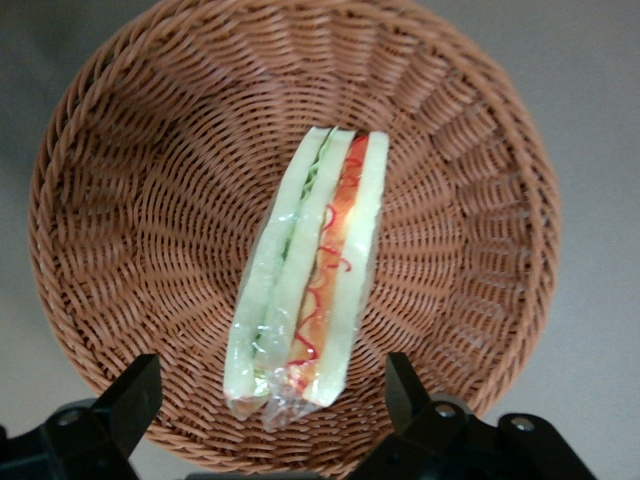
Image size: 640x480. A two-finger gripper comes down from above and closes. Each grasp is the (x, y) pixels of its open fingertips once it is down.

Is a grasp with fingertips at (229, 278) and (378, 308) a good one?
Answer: Yes

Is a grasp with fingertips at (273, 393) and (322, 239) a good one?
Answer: No

